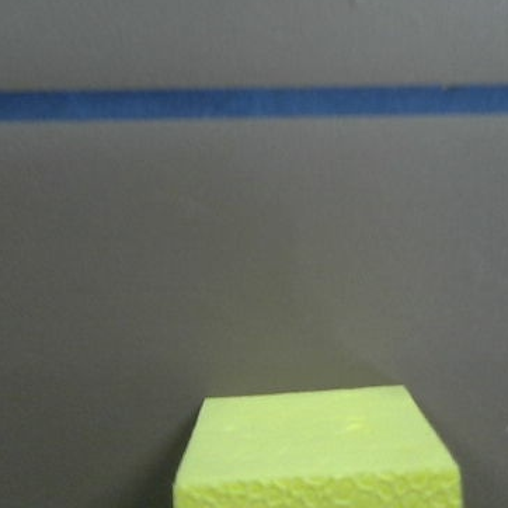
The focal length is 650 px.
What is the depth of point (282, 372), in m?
0.200
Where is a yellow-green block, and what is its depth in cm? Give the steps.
Position in the image: (351, 448)
Edges: (188, 446), (444, 446)
Size in pixels = 444 − 188 = 256 px
Real size ≈ 6.1 cm
Distance = focal length × real size / size in pixels = 650 × 6.1 / 256 = 15.5 cm
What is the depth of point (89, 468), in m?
0.197
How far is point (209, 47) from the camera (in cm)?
20.6
